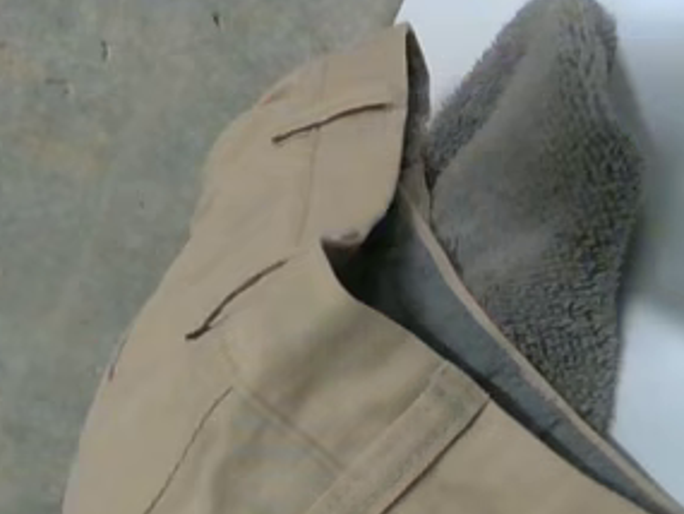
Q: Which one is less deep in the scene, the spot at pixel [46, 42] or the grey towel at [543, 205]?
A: the grey towel at [543, 205]
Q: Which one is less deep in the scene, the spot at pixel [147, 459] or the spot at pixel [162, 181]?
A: the spot at pixel [147, 459]
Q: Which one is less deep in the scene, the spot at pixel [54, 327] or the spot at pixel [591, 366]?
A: the spot at pixel [591, 366]
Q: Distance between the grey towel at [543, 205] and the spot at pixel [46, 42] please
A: about 36 centimeters
